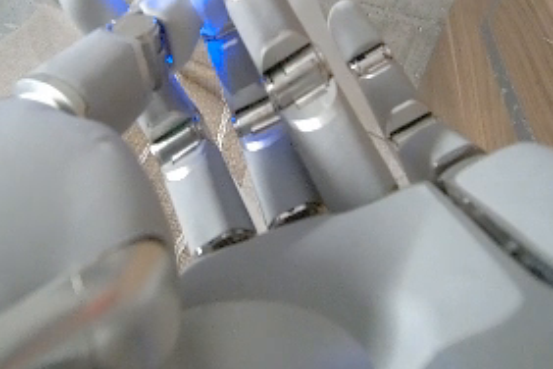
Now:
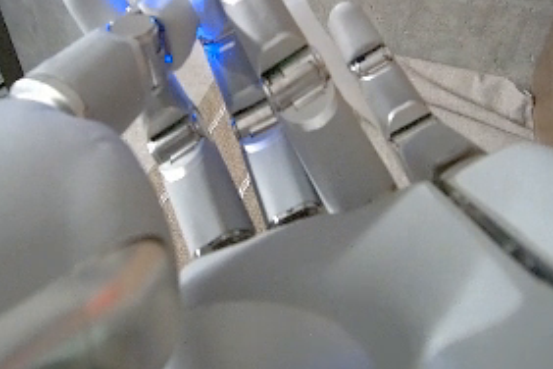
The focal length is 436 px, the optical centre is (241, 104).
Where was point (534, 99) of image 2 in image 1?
hidden
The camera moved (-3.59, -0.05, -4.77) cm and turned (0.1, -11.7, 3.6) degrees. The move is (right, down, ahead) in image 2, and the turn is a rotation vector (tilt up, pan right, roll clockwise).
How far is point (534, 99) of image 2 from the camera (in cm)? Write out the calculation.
Match in image 1: hidden, so can't triangulate
Depth ≈ 80.7 cm
